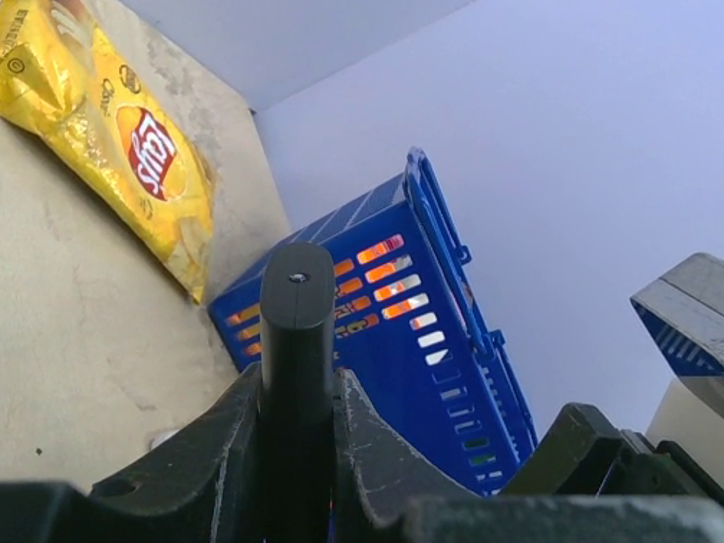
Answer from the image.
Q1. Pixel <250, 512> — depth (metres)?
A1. Looks like 0.106 metres.

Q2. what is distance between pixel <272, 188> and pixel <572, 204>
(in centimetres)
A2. Roughly 39.7 centimetres in a straight line.

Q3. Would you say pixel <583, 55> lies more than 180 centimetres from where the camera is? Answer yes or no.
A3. No.

